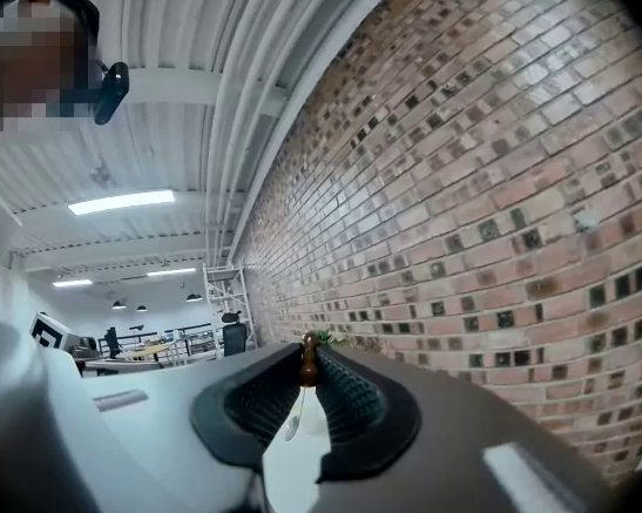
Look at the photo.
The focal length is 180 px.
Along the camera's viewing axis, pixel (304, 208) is 107.9 cm out.
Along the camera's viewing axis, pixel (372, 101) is 58.7 cm out.
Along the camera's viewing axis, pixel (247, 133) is 122.3 cm out.
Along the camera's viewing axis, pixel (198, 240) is 326.1 cm out.
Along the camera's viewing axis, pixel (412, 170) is 52.4 cm out.
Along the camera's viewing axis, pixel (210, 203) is 202.6 cm out.
